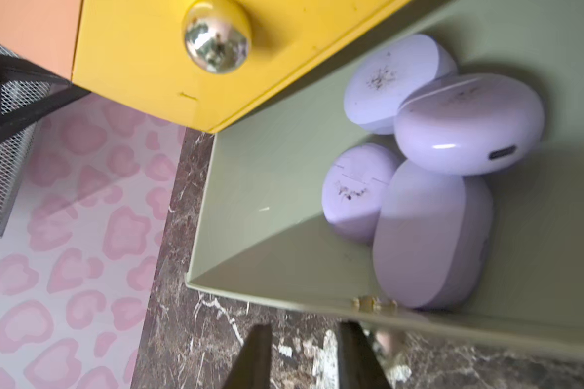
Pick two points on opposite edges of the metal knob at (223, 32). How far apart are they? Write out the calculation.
Real span ≈ 2.0 cm
Opposite edges: (183, 37), (251, 30)
Span in the image = √((251 − 183)² + (37 − 30)²) = 68 px
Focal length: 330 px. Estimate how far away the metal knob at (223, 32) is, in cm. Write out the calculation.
Depth = focal length × real span / span in the image = 330 × 2.0 / 68 = 9.7 cm
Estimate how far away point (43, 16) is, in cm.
11.6
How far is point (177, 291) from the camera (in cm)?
47.3
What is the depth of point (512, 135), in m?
0.10
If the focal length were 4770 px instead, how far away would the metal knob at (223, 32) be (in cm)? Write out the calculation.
Depth = focal length × real span / span in the image = 4770 × 2.0 / 68 = 140.3 cm
